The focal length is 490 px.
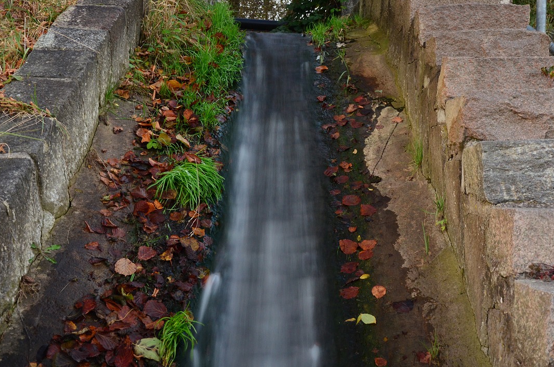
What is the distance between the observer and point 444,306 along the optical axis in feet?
8.17

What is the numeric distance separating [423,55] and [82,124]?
2363mm

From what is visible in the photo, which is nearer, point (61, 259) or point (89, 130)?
point (61, 259)

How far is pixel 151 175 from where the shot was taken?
3.24 m

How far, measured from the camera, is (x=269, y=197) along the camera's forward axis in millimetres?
3592

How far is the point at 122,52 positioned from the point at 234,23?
1868 millimetres

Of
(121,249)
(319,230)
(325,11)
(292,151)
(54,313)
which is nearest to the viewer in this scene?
(54,313)

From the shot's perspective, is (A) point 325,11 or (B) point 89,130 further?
(A) point 325,11

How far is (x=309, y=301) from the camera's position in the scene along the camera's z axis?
2.86m

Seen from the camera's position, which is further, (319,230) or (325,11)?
(325,11)

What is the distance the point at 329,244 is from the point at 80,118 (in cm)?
178

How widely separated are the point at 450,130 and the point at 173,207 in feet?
5.66

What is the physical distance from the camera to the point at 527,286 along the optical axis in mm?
1830

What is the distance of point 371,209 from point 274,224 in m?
0.68

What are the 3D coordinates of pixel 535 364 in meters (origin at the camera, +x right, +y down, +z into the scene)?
(0.93, 0.65, 1.78)

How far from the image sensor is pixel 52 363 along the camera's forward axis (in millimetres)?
2126

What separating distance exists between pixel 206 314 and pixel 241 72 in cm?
284

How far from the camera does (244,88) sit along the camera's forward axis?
4.73 m

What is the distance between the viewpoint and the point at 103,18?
145 inches

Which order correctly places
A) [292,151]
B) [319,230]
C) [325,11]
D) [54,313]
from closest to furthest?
[54,313] < [319,230] < [292,151] < [325,11]

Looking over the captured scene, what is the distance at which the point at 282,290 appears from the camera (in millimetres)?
2945

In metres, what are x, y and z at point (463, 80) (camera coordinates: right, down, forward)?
(1.08, -0.60, 2.86)

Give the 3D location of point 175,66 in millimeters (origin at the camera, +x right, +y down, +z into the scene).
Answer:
(-910, -1049, 4320)
